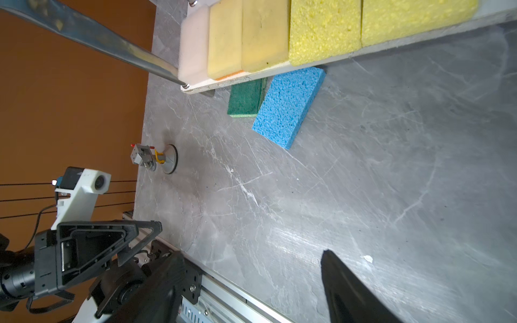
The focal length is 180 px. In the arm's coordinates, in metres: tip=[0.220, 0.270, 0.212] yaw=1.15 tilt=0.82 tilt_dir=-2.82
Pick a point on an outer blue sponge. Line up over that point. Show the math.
Outer blue sponge: at (295, 86)
Spot straight below the gripper: (333, 207)
Offset right in the image ≈ -0.044 m
Offset up in the image ≈ 0.171 m
Image right, in the arm's axes = (cos(yaw), sin(yaw)) = (cos(1.15), sin(1.15)) = (0.408, 0.913)
Image up, in the arm's axes = (-sin(yaw), cos(yaw)) = (-0.913, 0.408)
Move = offset right × image right + offset up × image up = -0.044 × (0.408, 0.913) + 0.171 × (-0.913, 0.408) = (-0.174, 0.030) m
Target = tip + move = (0.220, 0.270) + (-0.174, 0.030) = (0.046, 0.300) m
Distance to move = √((-0.174)² + 0.030²) = 0.177 m
Lined up before the move (within 0.02 m)? 0.177 ≥ 0.02, so no
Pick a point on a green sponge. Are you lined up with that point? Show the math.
Green sponge: at (246, 95)
Spot straight below the gripper: (333, 207)
Offset right in the image ≈ -0.135 m
Offset up in the image ≈ 0.179 m
Image right, in the arm's axes = (cos(yaw), sin(yaw)) = (cos(1.15), sin(1.15)) = (0.408, 0.913)
Image up, in the arm's axes = (-sin(yaw), cos(yaw)) = (-0.913, 0.408)
Move = offset right × image right + offset up × image up = -0.135 × (0.408, 0.913) + 0.179 × (-0.913, 0.408) = (-0.219, -0.050) m
Target = tip + move = (0.220, 0.270) + (-0.219, -0.050) = (0.001, 0.220) m
Distance to move = √((-0.219)² + (-0.050)²) = 0.225 m
Lined up (within 0.02 m)? 0.225 ≥ 0.02, so no
